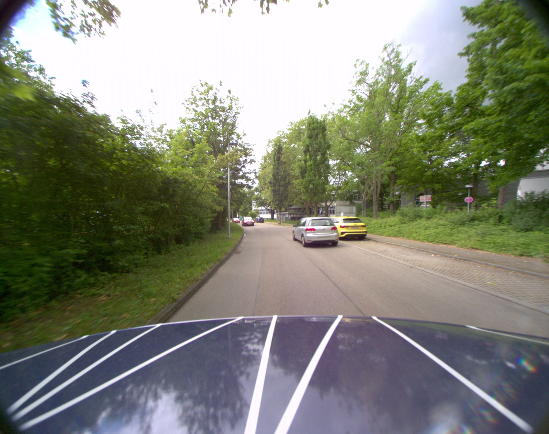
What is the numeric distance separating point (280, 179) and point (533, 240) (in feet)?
91.0

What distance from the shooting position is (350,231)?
1086 centimetres

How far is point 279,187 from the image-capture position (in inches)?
1242

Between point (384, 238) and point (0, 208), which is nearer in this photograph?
point (0, 208)

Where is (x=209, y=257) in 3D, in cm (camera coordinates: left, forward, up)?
(251, 731, -146)

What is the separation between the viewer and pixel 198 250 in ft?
29.8

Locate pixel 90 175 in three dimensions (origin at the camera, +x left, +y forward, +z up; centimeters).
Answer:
(383, 400, 90)

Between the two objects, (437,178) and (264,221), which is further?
(264,221)

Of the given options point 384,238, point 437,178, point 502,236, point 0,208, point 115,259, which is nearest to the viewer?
point 0,208

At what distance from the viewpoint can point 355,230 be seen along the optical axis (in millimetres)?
10907

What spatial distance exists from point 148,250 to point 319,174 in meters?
14.6

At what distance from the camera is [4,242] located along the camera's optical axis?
9.86 ft

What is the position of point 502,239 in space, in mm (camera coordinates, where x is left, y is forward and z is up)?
(-8287, 7043, -743)

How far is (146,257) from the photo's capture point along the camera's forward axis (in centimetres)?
680

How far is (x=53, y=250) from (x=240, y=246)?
7.79m

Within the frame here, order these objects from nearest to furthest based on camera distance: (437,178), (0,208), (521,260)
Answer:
(0,208) → (521,260) → (437,178)

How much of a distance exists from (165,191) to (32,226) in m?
3.98

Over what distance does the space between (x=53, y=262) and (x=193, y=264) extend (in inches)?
117

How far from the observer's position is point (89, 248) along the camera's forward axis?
461 cm

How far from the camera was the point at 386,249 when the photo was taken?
28.6ft

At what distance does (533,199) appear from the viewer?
26.0 feet

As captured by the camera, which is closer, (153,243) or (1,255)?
(1,255)

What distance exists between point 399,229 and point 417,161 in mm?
16494
